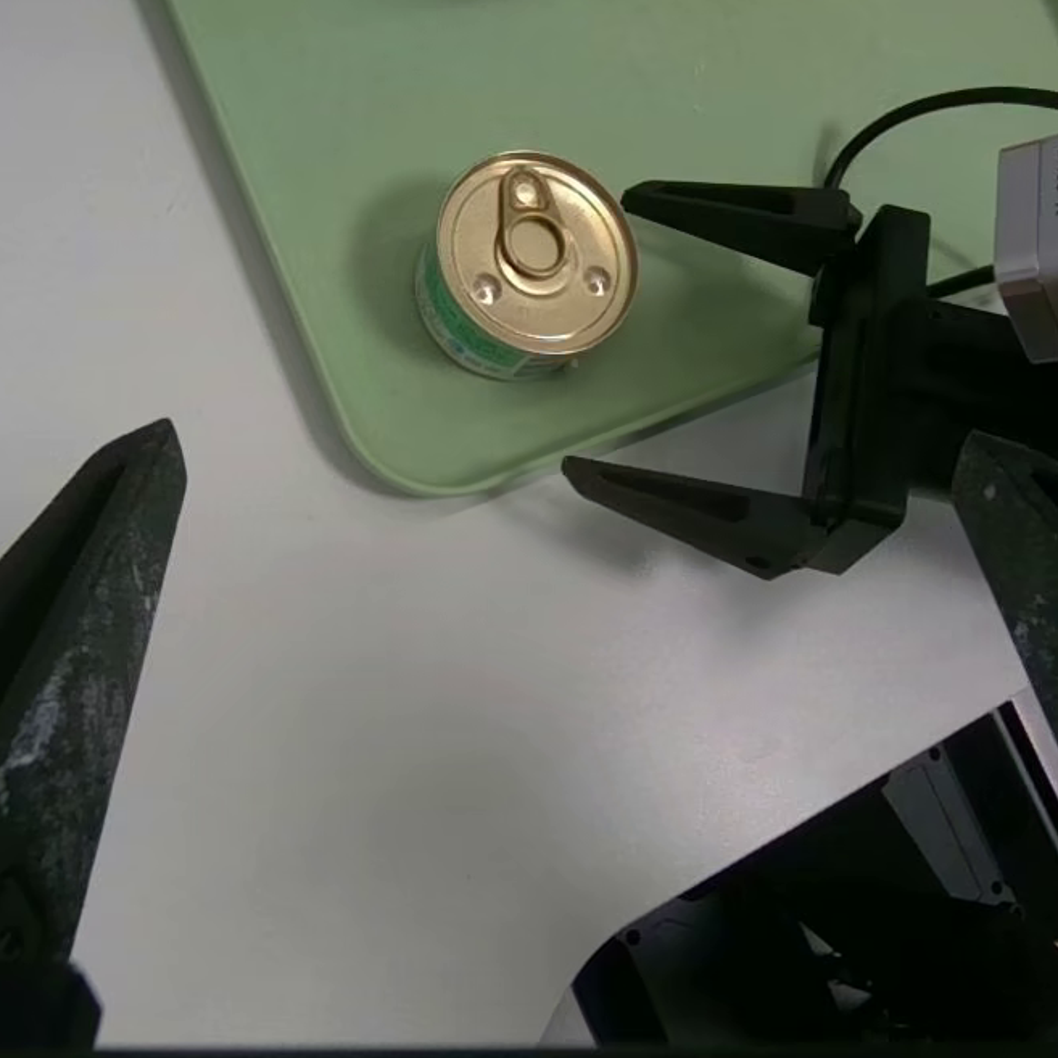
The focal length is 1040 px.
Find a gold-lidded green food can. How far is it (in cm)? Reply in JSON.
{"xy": [527, 268], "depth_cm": 31.5}
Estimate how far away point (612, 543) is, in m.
0.345
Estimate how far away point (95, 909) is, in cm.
27.9
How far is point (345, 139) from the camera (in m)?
0.343
